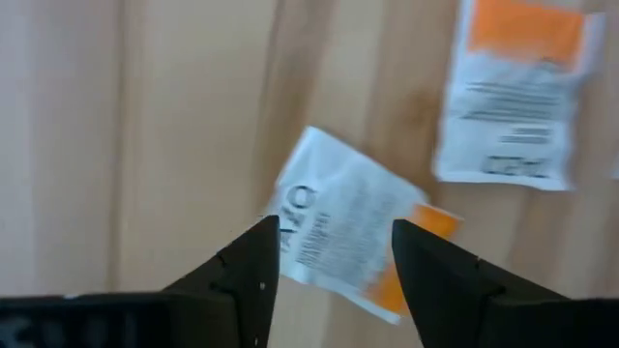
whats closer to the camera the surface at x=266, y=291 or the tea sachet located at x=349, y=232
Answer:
The surface at x=266, y=291 is the nearer one.
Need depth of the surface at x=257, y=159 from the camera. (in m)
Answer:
Somewhere near 0.133 meters.
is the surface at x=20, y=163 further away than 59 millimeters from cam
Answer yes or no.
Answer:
Yes
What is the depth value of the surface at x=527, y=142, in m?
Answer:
Looks like 0.143 meters.
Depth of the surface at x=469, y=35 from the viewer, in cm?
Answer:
13.0 centimeters.
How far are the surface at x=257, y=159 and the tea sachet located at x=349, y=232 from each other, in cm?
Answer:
Looks like 5.3 centimeters.
